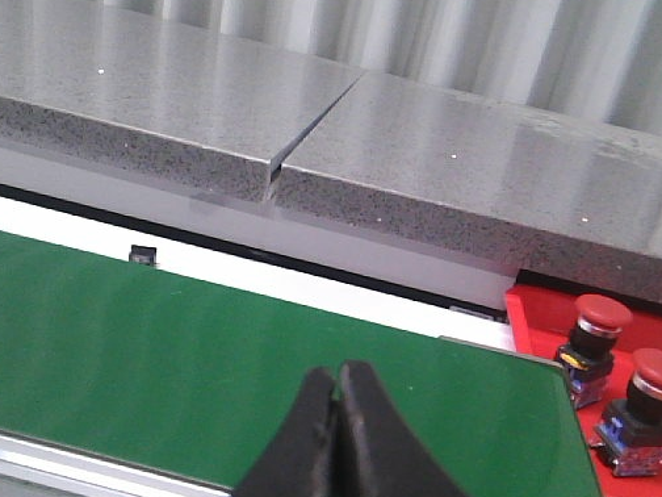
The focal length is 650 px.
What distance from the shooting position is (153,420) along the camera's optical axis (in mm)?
279

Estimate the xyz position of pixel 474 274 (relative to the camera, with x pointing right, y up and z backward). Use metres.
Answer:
(0.123, -0.022, -0.555)

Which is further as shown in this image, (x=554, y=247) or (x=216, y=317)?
(x=554, y=247)

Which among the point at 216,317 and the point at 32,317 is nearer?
the point at 32,317

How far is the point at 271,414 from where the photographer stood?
0.296 meters

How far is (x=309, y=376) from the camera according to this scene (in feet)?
0.354

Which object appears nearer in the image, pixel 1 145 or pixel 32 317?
pixel 32 317

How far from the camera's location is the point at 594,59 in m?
1.007

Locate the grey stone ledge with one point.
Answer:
(444, 150)

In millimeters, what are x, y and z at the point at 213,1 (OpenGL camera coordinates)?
(-192, 403, -1059)

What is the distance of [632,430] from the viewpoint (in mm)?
393

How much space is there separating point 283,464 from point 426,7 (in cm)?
104.0

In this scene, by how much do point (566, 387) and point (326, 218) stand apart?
249 millimetres

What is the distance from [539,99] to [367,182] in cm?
61.7

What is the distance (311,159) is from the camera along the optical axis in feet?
1.837

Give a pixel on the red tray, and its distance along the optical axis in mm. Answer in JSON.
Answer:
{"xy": [551, 333], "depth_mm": 557}

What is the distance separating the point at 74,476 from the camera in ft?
0.844

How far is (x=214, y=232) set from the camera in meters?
0.585

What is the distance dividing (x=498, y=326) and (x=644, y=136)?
0.615m
